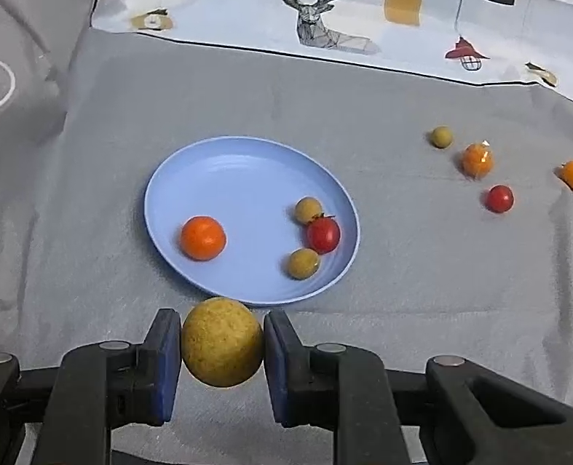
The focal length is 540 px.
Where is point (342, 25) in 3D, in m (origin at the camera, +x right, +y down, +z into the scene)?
(0.090, -0.311, 0.775)

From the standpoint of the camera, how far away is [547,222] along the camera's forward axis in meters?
0.594

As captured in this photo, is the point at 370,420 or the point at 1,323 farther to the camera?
the point at 1,323

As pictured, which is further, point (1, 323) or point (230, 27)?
point (230, 27)

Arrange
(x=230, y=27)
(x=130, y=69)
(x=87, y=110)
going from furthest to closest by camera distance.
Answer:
(x=230, y=27) → (x=130, y=69) → (x=87, y=110)

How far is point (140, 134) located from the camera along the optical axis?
553 mm

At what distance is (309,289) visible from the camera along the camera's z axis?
1.508ft

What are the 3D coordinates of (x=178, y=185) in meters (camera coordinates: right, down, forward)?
(-0.102, -0.044, 0.502)

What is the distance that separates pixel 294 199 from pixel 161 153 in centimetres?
14.4

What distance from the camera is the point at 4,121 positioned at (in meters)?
0.368

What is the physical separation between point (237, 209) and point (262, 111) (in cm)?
16.4

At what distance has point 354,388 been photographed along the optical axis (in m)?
0.091

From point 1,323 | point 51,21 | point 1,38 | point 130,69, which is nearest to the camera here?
point 1,323

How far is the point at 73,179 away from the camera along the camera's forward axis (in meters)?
0.494

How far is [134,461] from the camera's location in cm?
35.2

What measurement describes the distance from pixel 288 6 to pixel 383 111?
245 millimetres

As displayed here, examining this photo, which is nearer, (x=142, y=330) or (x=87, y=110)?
(x=142, y=330)

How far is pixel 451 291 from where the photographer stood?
50.2 cm

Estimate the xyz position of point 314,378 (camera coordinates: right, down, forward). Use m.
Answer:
(0.006, 0.029, 0.104)

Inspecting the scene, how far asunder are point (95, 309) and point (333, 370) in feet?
1.146

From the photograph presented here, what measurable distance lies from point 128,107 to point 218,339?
504 millimetres

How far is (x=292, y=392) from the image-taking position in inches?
3.94

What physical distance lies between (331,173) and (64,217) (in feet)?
0.914
